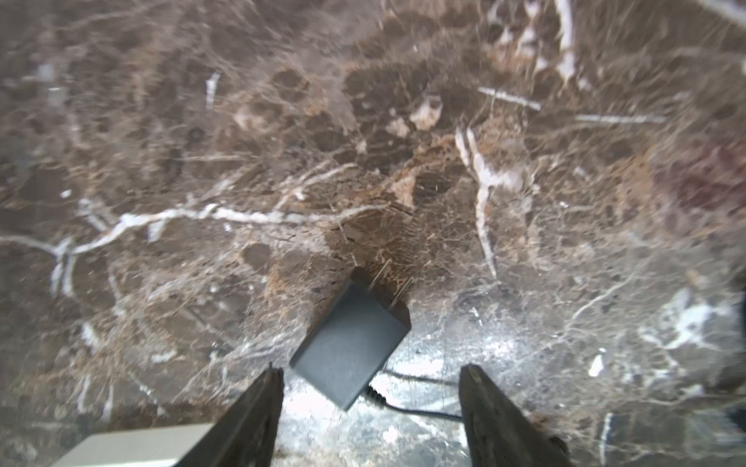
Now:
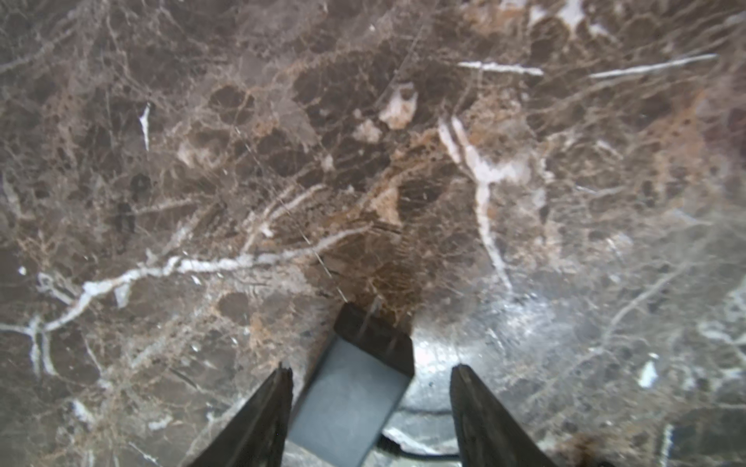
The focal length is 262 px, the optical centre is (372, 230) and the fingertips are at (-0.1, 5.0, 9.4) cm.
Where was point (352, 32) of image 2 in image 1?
[398, 48]
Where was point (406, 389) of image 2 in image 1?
[396, 349]
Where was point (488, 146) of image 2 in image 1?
[492, 157]
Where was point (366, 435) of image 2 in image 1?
[362, 373]
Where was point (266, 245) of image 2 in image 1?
[296, 206]
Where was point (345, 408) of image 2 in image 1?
[348, 347]
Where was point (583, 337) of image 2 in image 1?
[548, 326]
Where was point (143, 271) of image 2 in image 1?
[180, 212]
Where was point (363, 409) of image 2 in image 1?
[362, 353]
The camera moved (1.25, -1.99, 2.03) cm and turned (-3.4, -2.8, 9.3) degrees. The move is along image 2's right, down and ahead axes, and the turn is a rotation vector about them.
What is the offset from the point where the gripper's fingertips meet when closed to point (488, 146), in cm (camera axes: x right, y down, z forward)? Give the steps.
In image 1: (492, 157)
Lens distortion: small
Without the rotation = (492, 157) rotated by (3.4, 2.8, -9.3) degrees = (495, 118)
Parallax in y = 118 - 146 = -28 px
Pixels from centre = 118 - 230 = -112 px
Depth = (focal length * move down - pixels from centre * move ahead) / parallax = (262 * (-1.99) - (-112) * 2.03) / (-28) = (-521.38 - (-227.36)) / (-28) = -294.02 / (-28) = 10.5 cm
Right of the camera: about 4.6 cm
Down from the camera: about -3.1 cm
From the fingertips = (right, down, depth) - fingertips = (4.6, -3.1, 10.5) - (-0.1, 5.0, 9.4) = (4.7, -8.1, 1.1) cm
Between the fingers? no
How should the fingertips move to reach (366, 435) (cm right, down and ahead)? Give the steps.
In image 1: (362, 373)
Lens distortion: small
Without the rotation = (362, 373) rotated by (3.4, 2.8, -9.3) degrees = (396, 352)
Parallax in y = 352 - 435 = -83 px
Pixels from centre = 352 - 230 = 122 px
Depth = (focal length * move down - pixels from centre * move ahead) / parallax = (262 * (-1.99) - 122 * 2.03) / (-83) = (-521.38 - 247.66) / (-83) = -769.04 / (-83) = 9.3 cm
Right of the camera: about -0.2 cm
Down from the camera: about 6.8 cm
From the fingertips = (right, down, depth) - fingertips = (-0.2, 6.8, 9.3) - (-0.1, 5.0, 9.4) = (-0.1, 1.8, -0.1) cm
Between the fingers? maybe
